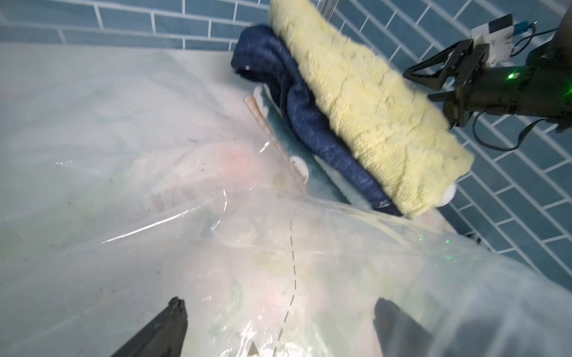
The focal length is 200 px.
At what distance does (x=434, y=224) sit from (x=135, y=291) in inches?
23.83

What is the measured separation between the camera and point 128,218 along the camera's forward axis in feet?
0.816

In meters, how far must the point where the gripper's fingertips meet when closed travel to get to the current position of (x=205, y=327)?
0.183

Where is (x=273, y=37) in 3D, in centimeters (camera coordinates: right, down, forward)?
(-1.1, -20.4, 28.6)

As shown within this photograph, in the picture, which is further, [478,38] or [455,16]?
[455,16]

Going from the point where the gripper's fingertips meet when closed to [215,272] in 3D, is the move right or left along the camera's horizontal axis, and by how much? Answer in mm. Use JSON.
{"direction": "left", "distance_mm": 83}

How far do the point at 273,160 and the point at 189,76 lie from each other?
0.239 m

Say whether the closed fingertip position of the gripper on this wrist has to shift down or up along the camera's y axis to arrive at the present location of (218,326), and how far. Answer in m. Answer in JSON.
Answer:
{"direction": "down", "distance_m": 0.098}

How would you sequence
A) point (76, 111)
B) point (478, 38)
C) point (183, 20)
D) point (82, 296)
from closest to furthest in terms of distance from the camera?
point (82, 296) → point (76, 111) → point (478, 38) → point (183, 20)

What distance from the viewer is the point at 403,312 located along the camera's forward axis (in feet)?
0.968

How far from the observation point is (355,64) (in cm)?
30.1

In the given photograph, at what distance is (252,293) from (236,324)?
0.036 meters

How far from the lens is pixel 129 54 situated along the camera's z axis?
1.223ft

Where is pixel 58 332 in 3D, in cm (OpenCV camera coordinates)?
(-20.7, 12.4, 18.4)

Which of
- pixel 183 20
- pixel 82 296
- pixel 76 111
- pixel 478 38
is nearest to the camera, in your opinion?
pixel 82 296

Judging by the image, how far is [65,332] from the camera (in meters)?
0.185

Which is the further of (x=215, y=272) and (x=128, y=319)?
(x=215, y=272)

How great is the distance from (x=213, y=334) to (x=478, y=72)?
1.607 ft

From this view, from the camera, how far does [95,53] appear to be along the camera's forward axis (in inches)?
13.59

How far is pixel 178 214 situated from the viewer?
10.74 inches

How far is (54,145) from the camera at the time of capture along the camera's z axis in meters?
0.256

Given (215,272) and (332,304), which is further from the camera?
(332,304)

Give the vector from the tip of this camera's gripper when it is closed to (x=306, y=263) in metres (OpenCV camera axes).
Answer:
(0.039, 0.056, 0.212)

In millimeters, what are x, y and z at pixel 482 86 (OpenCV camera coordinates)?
(294, -140, 289)

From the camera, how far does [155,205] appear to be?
0.267 meters

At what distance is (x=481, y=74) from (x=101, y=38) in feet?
2.068

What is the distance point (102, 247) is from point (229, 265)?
0.144 meters
